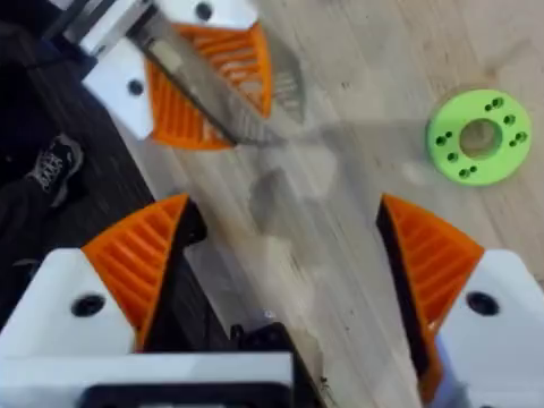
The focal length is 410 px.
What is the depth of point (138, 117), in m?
0.251
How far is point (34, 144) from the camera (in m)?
1.416
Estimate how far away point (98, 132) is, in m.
1.375
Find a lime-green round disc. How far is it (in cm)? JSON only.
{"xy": [478, 138], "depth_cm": 39.8}
